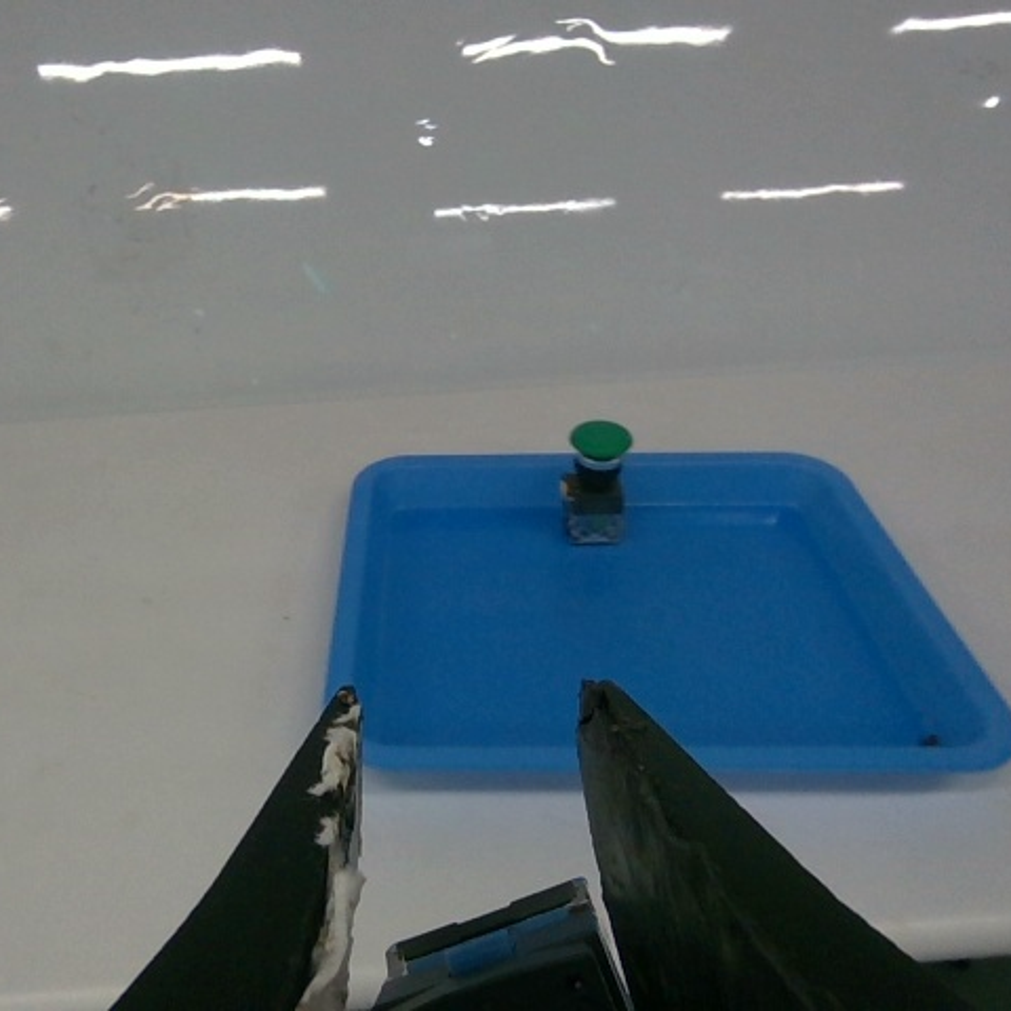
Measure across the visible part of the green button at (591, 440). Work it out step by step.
Physical span ~ 3.6 cm
Edge pixels: (569, 440), (630, 440)
Span in pixels = 630 - 569 = 61 px
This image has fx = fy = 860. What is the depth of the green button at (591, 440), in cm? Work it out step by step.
Depth = focal length * physical span / span in pixels = 860 * 3.6 / 61 = 50.8 cm
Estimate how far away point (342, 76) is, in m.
0.656
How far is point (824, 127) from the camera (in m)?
0.692
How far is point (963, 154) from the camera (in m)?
0.708
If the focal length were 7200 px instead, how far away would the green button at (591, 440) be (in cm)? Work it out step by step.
Depth = focal length * physical span / span in pixels = 7200 * 3.6 / 61 = 424.9 cm
